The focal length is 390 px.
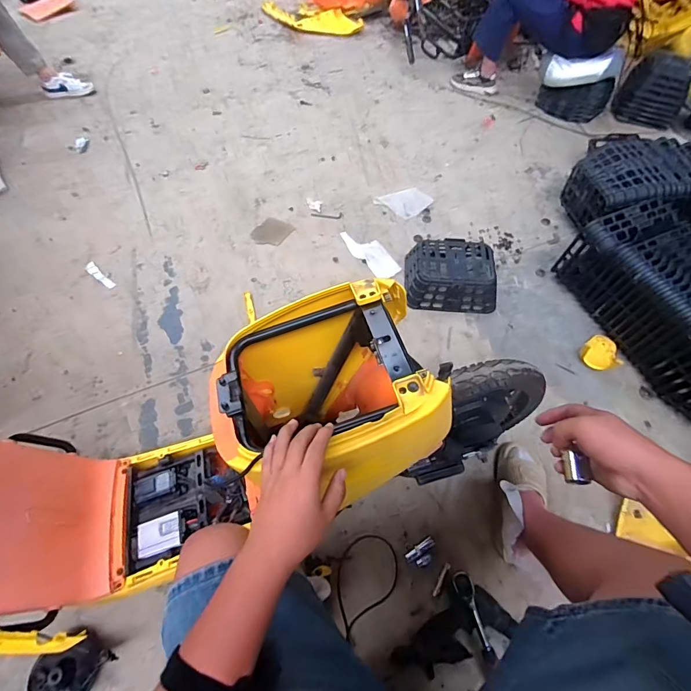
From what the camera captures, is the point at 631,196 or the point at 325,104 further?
the point at 325,104

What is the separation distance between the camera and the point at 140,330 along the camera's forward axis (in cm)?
126.9

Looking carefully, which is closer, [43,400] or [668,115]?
[43,400]

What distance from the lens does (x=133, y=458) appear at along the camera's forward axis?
3.021 feet

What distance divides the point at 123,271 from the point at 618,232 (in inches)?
64.88

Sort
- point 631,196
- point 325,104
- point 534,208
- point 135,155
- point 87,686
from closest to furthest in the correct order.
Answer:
point 87,686, point 631,196, point 534,208, point 135,155, point 325,104

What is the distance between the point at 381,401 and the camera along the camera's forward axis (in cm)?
70.8

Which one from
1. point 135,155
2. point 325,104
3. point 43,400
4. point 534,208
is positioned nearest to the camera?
point 43,400

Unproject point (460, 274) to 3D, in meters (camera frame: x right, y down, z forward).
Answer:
(0.380, -0.234, 1.277)

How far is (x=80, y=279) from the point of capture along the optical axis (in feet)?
4.51

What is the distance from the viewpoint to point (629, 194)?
4.305 ft

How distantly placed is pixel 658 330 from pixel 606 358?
155mm

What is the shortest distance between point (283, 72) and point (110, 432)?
86.65 inches

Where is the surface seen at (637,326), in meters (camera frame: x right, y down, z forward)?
(0.868, -0.058, 1.148)

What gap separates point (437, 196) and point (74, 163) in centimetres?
163.9

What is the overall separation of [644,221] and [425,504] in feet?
3.53

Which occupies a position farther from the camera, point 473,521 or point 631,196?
point 631,196

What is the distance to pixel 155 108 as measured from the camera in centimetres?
203.1

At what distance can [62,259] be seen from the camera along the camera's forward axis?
1416mm

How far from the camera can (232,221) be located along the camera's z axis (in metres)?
1.56

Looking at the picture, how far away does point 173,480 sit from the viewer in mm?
887

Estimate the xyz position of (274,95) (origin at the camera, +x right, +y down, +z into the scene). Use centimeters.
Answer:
(-38.9, -136.5, 211.7)

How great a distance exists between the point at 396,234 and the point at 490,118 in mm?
1039
